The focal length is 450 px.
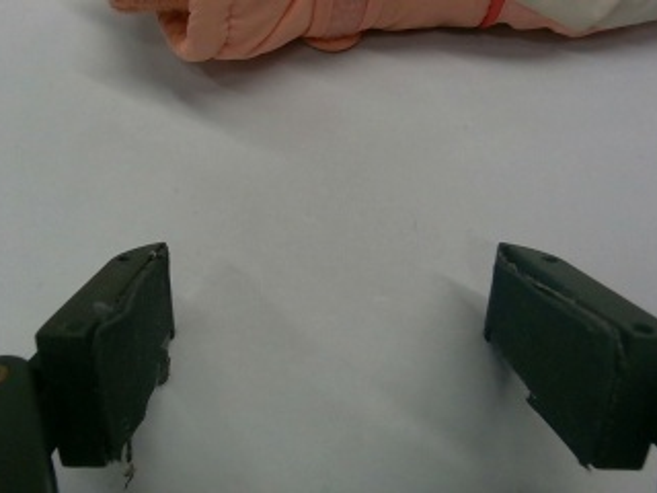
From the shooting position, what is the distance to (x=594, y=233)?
0.497 ft

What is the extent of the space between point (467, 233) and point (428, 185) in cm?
2.0

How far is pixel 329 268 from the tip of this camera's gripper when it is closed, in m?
0.02

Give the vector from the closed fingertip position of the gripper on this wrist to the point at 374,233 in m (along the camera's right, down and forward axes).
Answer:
(0.015, -0.011, 0.031)

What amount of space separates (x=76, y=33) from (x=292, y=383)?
0.513ft

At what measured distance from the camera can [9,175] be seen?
137 millimetres

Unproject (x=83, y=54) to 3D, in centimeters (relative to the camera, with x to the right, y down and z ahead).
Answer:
(-9.4, -7.3, 16.2)

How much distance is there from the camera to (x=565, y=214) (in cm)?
15.4

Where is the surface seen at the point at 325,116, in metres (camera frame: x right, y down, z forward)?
(-0.001, -0.047, 0.162)

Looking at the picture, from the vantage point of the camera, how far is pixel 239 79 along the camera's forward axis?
16.7 centimetres

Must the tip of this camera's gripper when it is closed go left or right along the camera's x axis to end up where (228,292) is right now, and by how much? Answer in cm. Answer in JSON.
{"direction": "left", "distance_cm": 2.9}

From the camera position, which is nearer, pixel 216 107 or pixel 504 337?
pixel 504 337

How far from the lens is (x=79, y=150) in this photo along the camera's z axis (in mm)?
144

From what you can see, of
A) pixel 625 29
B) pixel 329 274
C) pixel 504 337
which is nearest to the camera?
pixel 504 337

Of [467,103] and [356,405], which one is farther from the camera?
[467,103]

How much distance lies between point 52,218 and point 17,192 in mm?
16

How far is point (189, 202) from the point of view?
142 millimetres

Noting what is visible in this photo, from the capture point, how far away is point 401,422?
0.395 feet

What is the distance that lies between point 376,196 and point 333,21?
0.07 metres

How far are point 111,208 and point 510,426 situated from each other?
0.13 metres

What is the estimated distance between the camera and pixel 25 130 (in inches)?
5.71

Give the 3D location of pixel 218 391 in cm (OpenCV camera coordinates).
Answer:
(-3.0, 3.9, 11.9)

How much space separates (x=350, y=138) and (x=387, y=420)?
0.09m

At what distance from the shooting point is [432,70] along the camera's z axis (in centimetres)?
17.7

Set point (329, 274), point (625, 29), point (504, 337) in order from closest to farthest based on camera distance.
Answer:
point (504, 337) → point (329, 274) → point (625, 29)

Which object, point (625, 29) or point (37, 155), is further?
point (625, 29)

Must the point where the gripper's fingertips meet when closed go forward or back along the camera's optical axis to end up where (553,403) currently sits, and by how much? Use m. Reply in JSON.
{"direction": "back", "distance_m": 0.031}
